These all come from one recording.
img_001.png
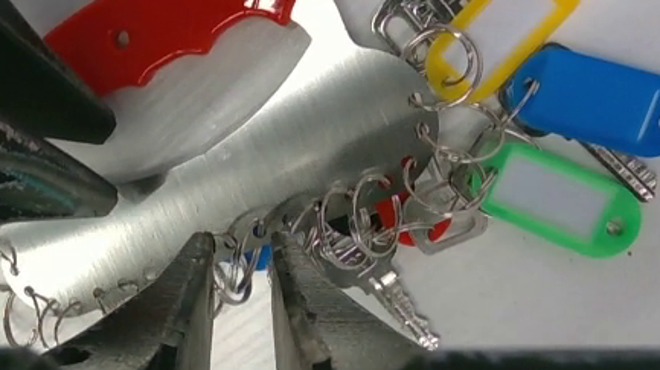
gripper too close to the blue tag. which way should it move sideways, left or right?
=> Left
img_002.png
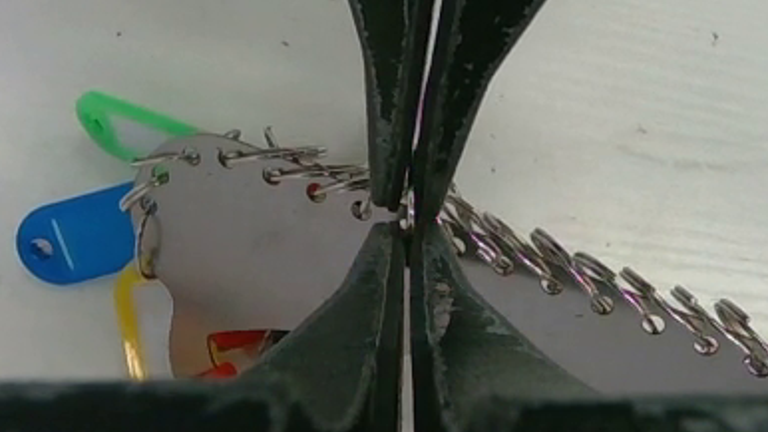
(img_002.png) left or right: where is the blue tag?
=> Left
